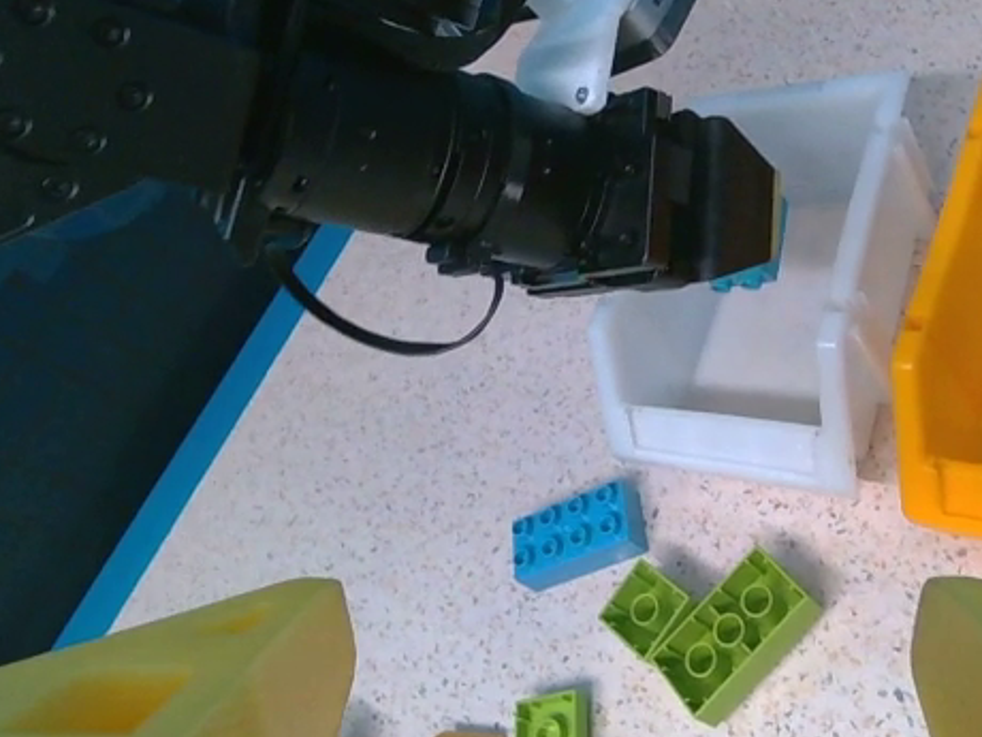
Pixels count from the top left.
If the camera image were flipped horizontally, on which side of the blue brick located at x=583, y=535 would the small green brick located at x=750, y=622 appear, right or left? Left.
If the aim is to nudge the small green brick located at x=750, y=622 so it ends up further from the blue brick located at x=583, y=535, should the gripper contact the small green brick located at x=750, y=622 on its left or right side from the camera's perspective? Left.
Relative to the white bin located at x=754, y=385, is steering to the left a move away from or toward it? Away from.
